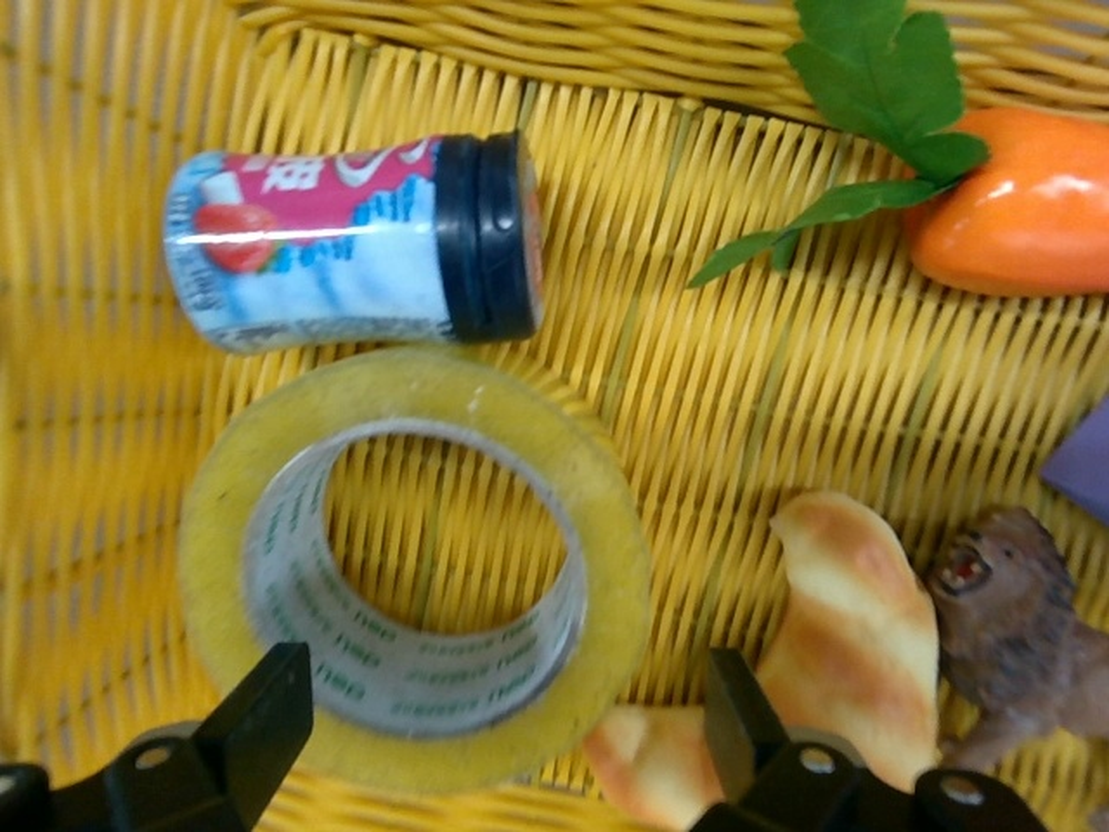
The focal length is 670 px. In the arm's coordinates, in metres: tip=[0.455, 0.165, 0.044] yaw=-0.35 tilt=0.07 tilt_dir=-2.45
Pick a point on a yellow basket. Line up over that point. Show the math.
Yellow basket: pixel (860, 380)
Where the gripper would land: (528, 581)
Gap right in the picture: about 0.099 m
Gap up in the picture: about 0.063 m
Picture right, in the arm's axes = (cos(yaw), sin(yaw)) = (cos(-0.35), sin(-0.35)) = (0.939, -0.343)
Picture up, in the arm's axes = (-sin(yaw), cos(yaw)) = (0.343, 0.939)
Move = gap right * picture right + gap up * picture up = 0.099 * (0.939, -0.343) + 0.063 * (0.343, 0.939) = (0.115, 0.025) m
New position = tip + move = (0.455, 0.165) + (0.115, 0.025) = (0.570, 0.190) m
Length of the move = sqrt(0.115^2 + 0.025^2) = 0.118 m
Lined up before the move (within 0.02 m)? 0.118 >= 0.02, so no
